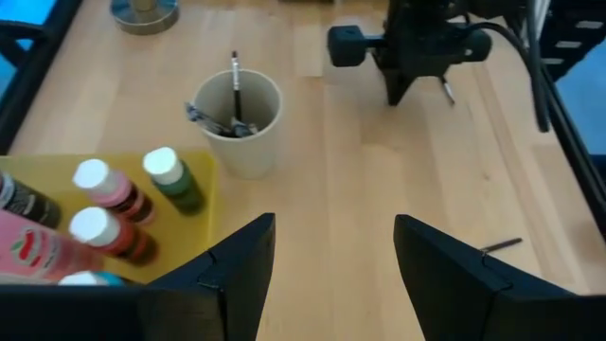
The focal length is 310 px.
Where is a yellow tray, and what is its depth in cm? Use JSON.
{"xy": [182, 233], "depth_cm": 33.2}
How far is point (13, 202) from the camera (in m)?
0.268
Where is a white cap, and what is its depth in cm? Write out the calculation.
Pixel: (163, 166)
Endpoints: (154, 150), (173, 183)
Apparent span = √((173 - 154)² + (183 - 150)²) = 38 px
Physical span ≈ 3.2 cm
Distance from the camera = focal length × physical span / apparent span = 310 × 3.2 / 38 = 26.1 cm
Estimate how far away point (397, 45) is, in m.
0.339
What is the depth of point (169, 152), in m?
0.260
